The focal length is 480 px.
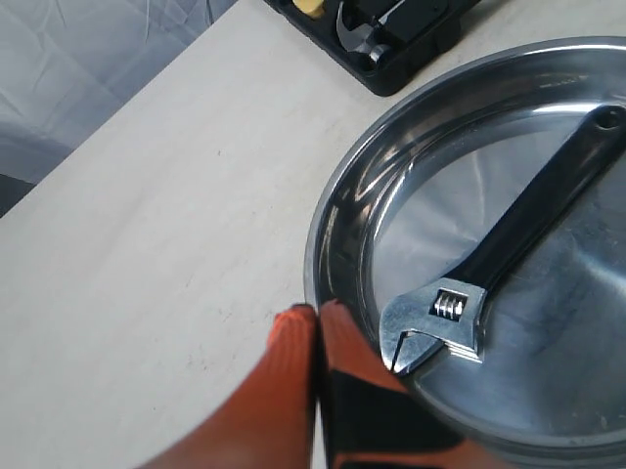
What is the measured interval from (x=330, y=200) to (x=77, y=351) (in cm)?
25.6

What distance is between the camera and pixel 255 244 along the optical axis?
360 mm

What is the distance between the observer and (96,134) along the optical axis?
2.015 ft

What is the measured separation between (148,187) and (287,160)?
16.6 centimetres

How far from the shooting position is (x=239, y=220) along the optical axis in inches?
15.15

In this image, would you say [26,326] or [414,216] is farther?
[26,326]

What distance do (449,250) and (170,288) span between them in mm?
219

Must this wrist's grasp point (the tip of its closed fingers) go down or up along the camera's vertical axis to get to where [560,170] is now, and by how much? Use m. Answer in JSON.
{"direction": "up", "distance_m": 0.054}

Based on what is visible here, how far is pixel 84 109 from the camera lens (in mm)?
681

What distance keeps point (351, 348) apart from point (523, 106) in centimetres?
25.2

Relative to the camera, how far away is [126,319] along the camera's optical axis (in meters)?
0.385

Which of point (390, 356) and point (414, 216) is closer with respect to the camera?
point (390, 356)

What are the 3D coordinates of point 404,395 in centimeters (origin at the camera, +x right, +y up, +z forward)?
(1.5, -2.9, 7.7)

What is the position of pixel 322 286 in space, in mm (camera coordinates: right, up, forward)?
(6, -40, 262)

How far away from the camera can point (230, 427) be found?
0.222ft

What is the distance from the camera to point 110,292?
0.416 meters

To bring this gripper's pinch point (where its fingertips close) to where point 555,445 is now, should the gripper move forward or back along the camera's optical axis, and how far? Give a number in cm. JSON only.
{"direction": "forward", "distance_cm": 8.0}

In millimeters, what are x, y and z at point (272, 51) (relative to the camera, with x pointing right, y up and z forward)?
(-41, 171, 510)

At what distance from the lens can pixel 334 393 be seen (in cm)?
7.8

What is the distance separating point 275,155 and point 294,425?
0.350 metres

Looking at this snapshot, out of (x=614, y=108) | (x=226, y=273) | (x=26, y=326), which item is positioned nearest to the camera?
(x=614, y=108)

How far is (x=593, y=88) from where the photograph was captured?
0.880 feet

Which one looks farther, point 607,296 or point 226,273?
point 226,273

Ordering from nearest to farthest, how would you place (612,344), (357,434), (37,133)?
(357,434) → (612,344) → (37,133)

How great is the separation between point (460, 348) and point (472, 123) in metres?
0.142

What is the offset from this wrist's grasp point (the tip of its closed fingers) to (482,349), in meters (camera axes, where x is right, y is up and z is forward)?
(0.083, -0.035, 0.119)

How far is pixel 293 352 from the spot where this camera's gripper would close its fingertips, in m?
0.030
